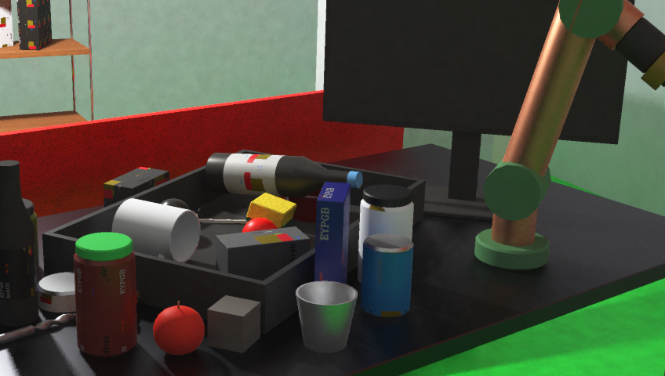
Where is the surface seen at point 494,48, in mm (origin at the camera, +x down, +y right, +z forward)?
(-264, 305, 1963)

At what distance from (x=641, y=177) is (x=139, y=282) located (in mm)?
3720

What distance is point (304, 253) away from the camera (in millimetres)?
1631

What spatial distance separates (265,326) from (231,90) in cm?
412.8

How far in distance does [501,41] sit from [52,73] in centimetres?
351.6

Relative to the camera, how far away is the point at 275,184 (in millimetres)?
1889

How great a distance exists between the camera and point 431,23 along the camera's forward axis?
197.3 centimetres

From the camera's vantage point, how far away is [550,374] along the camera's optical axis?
326.9cm

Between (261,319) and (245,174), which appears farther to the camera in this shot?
(245,174)

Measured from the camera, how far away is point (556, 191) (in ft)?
7.15

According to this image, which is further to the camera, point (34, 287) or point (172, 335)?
point (34, 287)

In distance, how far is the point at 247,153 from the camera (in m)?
2.12

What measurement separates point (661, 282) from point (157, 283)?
2.94 m

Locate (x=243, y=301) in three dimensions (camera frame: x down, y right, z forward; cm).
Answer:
(15.8, -12.3, 144.3)

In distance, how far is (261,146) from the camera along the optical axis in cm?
234.3

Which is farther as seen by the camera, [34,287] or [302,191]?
[302,191]

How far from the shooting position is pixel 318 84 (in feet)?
11.83
